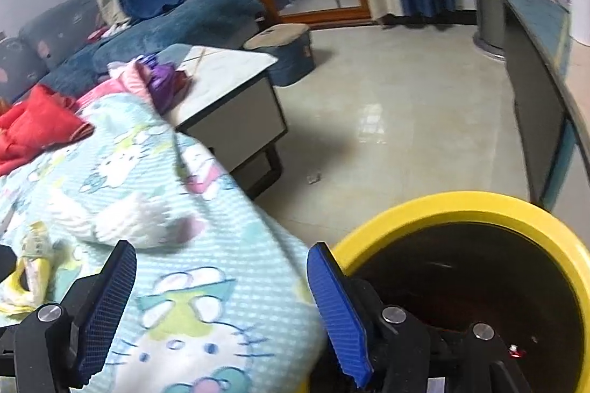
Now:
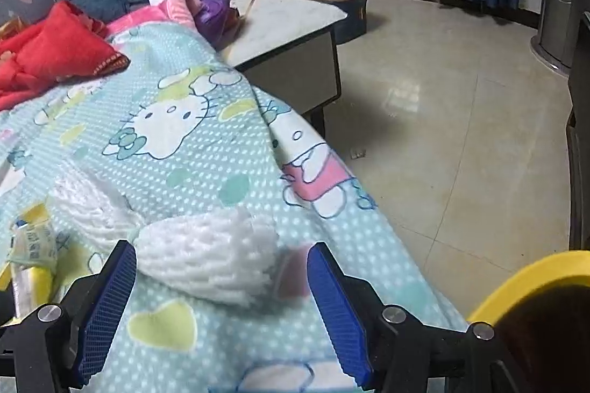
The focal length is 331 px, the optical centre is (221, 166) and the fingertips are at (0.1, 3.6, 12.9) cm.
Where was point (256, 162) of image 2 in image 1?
[168, 176]
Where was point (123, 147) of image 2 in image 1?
[93, 185]
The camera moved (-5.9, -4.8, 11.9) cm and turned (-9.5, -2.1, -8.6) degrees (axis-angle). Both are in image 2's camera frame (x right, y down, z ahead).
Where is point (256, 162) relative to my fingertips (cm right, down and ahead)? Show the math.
Match in image 1: (168, 176)
Lens distortion: small
Without the rotation = (168, 176) rotated by (9.5, 2.1, 8.6) degrees = (183, 114)
Shift in x = 183 − 256 = -73 px
Pixels from centre = 183 − 221 = -38 px
Depth = (focal length × move right − pixels from centre × move ahead) / shift = (331 × (-5.9) − (-38) × 11.9) / (-73) = (-1952.9 − (-452.2)) / (-73) = -1500.7 / (-73) = 20.6 cm
Right of the camera = (x − centre x) × depth / focal length = (256 − 221) × 20.6 / 331 = 2.2 cm
Down from the camera = (y − centre y) × depth / focal length = (162 − 166) × 20.6 / 331 = -0.2 cm
Offset = (right, down, depth) − fingertips = (2.2, -0.2, 20.6) − (0.1, 3.6, 12.9) = (2.1, -3.8, 7.7) cm
Between the fingers? no
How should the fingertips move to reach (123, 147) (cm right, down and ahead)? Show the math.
Match in image 1: (93, 185)
Lens distortion: small
Without the rotation = (93, 185) rotated by (9.5, 2.1, 8.6) degrees = (108, 112)
Shift in y = 112 − 147 = -35 px
Pixels from centre = 112 − 166 = -54 px
Depth = (focal length × move down − pixels from centre × move ahead) / shift = (331 × (-4.8) − (-54) × 11.9) / (-35) = (-1588.8 − (-642.6)) / (-35) = -946.2 / (-35) = 27.0 cm
Right of the camera ≈ -8.3 cm
Down from the camera ≈ -1.7 cm
Offset = (right, down, depth) − fingertips = (-8.3, -1.7, 27.0) − (0.1, 3.6, 12.9) = (-8.4, -5.3, 14.1) cm
Between the fingers? no
